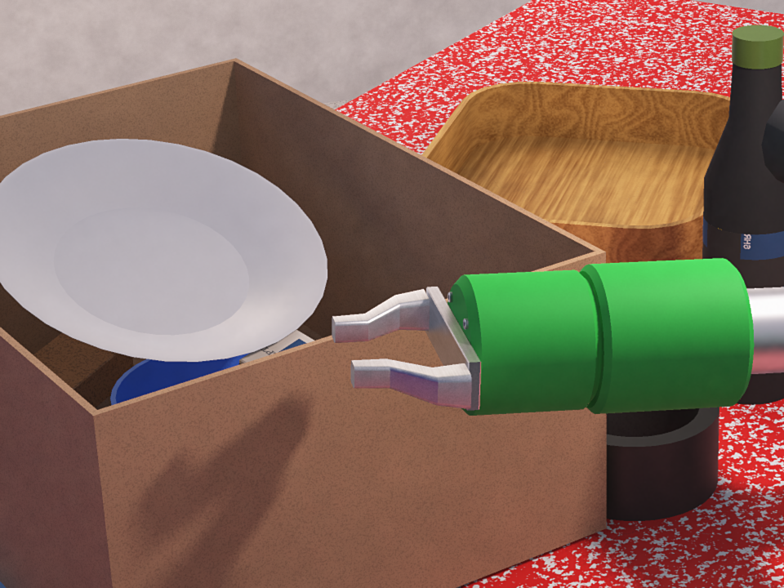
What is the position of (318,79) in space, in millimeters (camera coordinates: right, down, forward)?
(-139, -402, 4215)

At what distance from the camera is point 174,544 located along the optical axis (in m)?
1.097

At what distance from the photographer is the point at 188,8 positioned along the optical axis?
409.1 centimetres

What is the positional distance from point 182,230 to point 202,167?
4.9cm

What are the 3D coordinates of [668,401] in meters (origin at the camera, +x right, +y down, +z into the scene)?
(0.128, 0.050, 1.039)

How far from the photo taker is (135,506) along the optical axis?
42.38 inches

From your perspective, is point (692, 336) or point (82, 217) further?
point (82, 217)

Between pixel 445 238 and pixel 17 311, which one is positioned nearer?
pixel 445 238

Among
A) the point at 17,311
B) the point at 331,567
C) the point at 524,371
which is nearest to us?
the point at 524,371

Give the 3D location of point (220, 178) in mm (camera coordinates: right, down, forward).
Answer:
(-106, -71, 1385)

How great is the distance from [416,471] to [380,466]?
0.024m

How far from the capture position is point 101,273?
131.4cm

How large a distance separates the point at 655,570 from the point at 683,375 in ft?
0.744

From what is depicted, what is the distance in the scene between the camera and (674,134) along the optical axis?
5.822 feet

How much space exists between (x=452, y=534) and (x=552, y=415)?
8.4cm

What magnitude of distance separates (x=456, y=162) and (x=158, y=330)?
0.508 meters

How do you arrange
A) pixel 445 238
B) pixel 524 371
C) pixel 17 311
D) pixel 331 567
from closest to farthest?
pixel 524 371 < pixel 331 567 < pixel 445 238 < pixel 17 311

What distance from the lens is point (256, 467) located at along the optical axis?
110.9cm

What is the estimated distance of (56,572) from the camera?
1150 millimetres

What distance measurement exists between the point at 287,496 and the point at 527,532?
0.540ft

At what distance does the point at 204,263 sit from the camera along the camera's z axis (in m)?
1.341

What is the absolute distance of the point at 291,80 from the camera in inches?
165.43

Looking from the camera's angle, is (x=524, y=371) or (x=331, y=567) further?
(x=331, y=567)
